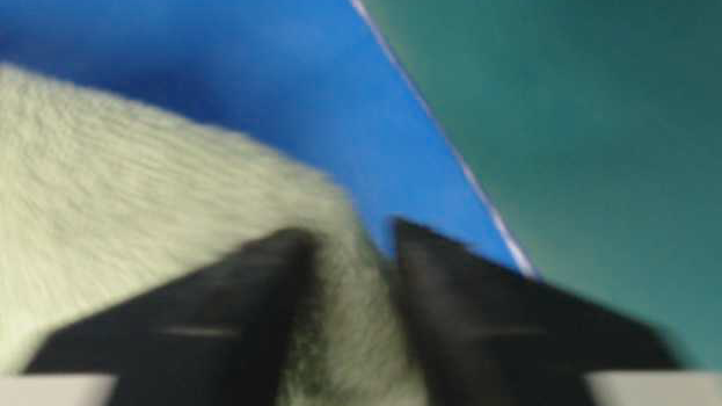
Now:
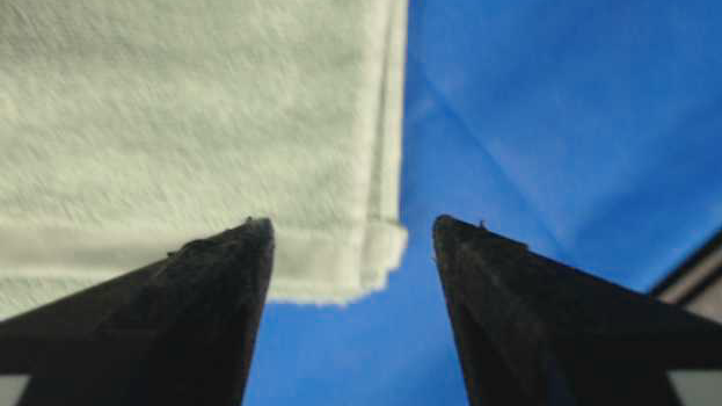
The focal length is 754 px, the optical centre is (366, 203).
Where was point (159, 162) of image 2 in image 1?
out of view
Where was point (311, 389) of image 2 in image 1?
out of view
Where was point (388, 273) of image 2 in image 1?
out of view
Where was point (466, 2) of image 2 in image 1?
out of view
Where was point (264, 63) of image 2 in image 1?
out of view
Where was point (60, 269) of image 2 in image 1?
out of view
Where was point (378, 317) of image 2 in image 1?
out of view
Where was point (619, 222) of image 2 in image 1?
out of view
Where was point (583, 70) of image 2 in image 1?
out of view
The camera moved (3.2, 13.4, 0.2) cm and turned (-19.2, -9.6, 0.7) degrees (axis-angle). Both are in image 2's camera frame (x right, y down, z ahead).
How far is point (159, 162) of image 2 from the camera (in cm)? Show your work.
In image 1: out of view, so can't triangulate
Depth by eye ≈ 26.3 cm
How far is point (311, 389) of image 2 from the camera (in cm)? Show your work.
In image 1: out of view, so can't triangulate
Depth by eye ≈ 30.8 cm
